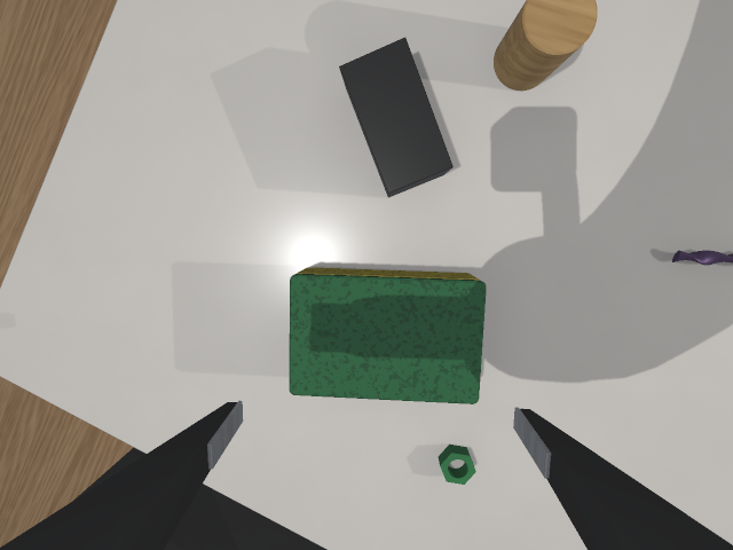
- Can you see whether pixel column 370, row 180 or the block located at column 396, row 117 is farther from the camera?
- Pixel column 370, row 180
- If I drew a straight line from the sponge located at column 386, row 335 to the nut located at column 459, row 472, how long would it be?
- 4.4 inches
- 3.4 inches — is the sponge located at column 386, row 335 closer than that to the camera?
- No
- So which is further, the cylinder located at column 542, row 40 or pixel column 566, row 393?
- Pixel column 566, row 393
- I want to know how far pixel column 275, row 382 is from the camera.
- 10.3 inches
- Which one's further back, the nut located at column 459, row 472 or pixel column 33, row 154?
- Pixel column 33, row 154
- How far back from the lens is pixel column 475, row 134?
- 9.3 inches
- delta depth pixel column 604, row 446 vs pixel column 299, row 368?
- 1.4 inches
